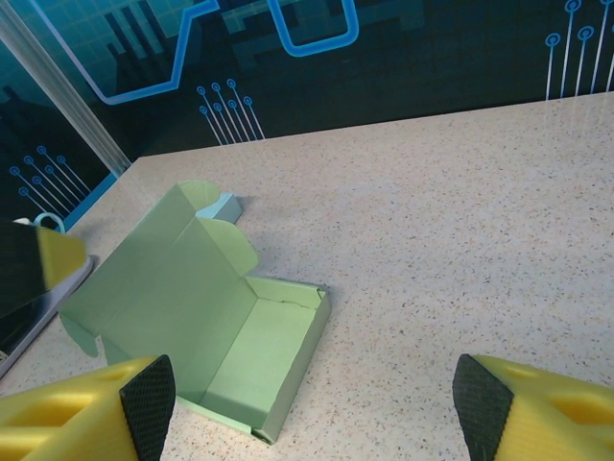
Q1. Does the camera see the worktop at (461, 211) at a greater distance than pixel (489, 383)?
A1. Yes.

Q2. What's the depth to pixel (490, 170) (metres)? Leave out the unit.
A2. 0.492

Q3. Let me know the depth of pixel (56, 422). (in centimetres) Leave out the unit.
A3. 7.2

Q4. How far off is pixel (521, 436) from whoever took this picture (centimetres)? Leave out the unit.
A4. 6.6

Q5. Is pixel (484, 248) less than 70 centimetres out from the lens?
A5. Yes.

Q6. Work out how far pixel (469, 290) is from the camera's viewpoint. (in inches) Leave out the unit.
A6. 14.9

